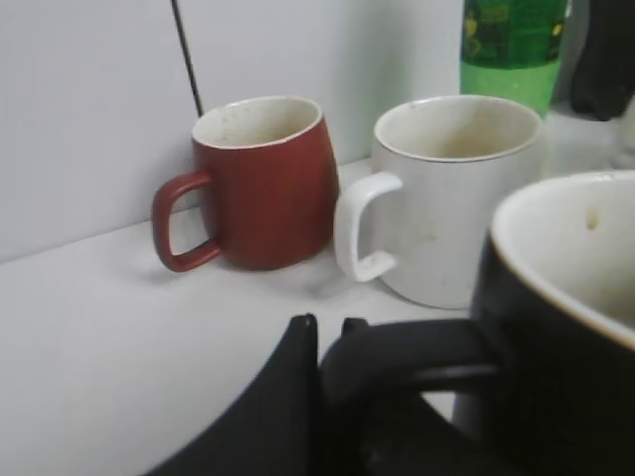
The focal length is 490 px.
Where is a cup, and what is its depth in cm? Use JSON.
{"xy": [265, 176], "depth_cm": 26.3}
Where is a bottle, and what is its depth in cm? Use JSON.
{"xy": [512, 37], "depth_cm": 27.4}
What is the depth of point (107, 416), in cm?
21.8
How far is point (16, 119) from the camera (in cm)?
30.5
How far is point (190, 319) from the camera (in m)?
0.266
